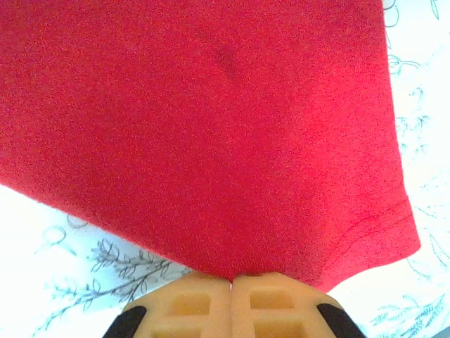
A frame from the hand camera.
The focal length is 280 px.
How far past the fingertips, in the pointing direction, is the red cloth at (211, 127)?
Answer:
about 24 millimeters
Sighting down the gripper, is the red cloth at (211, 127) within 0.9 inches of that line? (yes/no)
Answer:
no
